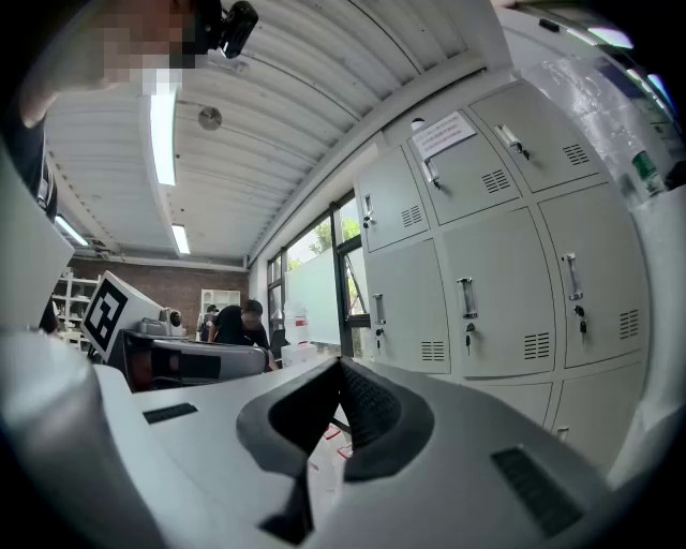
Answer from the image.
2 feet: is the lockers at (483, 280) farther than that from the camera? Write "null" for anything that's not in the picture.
No.
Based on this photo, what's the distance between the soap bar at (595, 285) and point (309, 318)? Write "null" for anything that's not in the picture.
null
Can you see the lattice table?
No.
